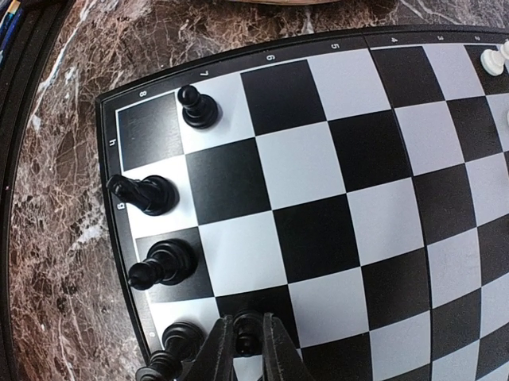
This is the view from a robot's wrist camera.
Q1. To center the gripper on the board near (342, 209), go left or right?
A1. Right, that's it.

Q2. To center the gripper on the black chessmen near (153, 194), go left or right?
A2. Left, that's it.

Q3. To center the gripper on the black pawn near (200, 113), go left or right?
A3. Left, that's it.

Q4. in my own camera frame should I move up or down so I'm pointing straight at the black pawn near (200, 113)
A4. The gripper should go up.

Q5. how far in front of the tool tip is the black chessmen near (153, 194), along the approach
(Unit: mm)
A5. The black chessmen near (153, 194): 29mm.

Q6. Robot, how far forward along the gripper's axis is the board from your fingertips? (Unit: mm)
A6. Around 31mm forward.

Q7. How far must the jaws travel forward to reach the level of the black pawn near (200, 113)? (Unit: mm)
A7. About 49mm, forward only.

